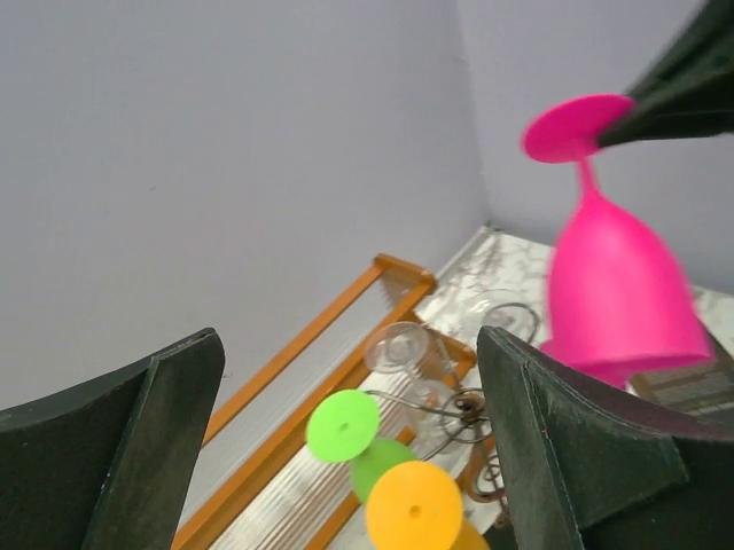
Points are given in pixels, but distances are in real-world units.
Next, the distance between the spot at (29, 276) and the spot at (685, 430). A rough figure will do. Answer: 62 cm
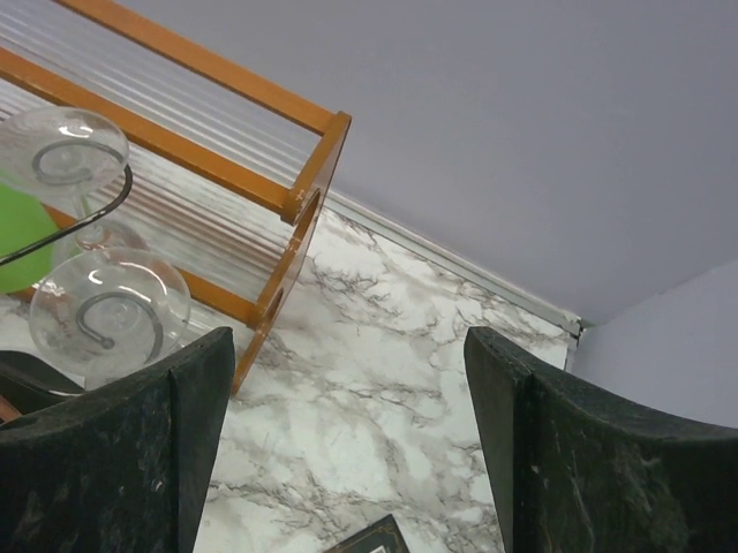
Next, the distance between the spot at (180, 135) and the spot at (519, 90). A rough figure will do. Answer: 34 cm
